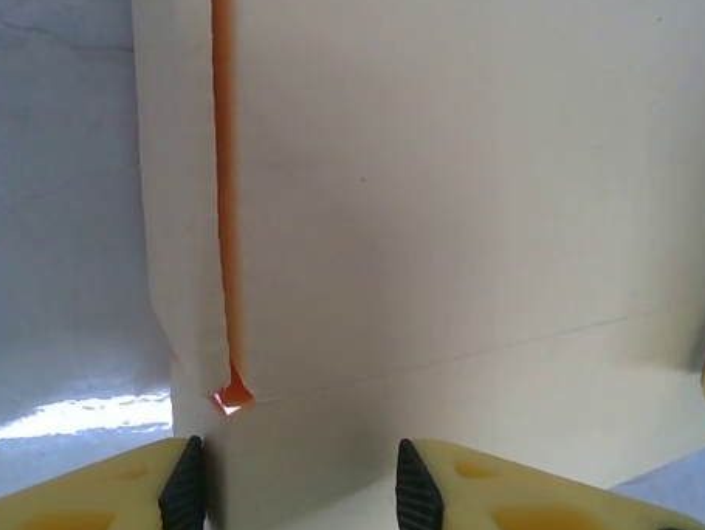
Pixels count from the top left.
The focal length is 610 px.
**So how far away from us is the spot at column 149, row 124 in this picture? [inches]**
Maybe 3.7 inches.

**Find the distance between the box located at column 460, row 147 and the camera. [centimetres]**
Approximately 9.2 centimetres.

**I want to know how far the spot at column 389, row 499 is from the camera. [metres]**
Close to 0.103 metres.

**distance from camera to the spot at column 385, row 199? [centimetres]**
Around 8.8 centimetres.

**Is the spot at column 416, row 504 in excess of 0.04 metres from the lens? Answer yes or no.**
yes

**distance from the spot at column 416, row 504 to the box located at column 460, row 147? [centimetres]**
Looks like 5.1 centimetres.

